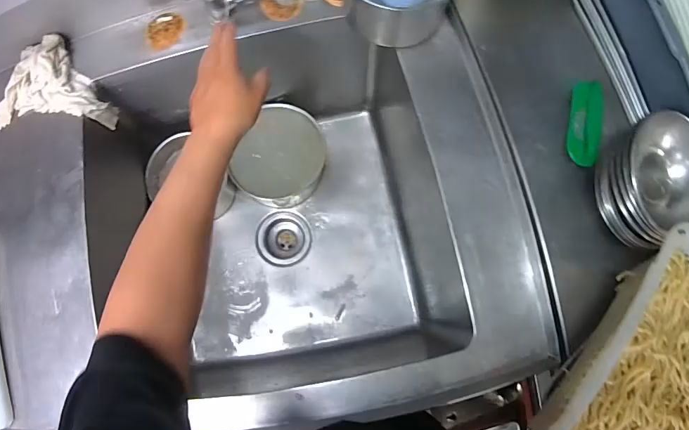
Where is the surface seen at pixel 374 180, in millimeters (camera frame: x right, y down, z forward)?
(67, -75, 956)

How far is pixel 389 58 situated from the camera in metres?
0.713

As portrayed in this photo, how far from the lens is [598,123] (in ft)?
1.744

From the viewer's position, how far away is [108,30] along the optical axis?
661mm

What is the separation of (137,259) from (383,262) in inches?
25.30

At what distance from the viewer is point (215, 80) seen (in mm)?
457

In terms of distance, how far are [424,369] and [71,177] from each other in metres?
0.594

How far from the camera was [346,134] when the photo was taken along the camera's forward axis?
3.312ft

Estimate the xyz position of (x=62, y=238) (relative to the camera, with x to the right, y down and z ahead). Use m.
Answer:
(-0.433, 0.045, 0.566)

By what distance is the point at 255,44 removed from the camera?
0.802 m

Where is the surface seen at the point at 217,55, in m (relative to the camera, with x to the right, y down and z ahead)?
(-0.149, -0.187, 0.470)

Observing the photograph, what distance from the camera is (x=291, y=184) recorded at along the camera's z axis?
85.6 cm

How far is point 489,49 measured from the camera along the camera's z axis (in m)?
0.598

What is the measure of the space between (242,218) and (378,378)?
0.556 metres

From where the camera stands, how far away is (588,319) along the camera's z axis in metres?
0.531

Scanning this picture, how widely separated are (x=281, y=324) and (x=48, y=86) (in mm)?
663
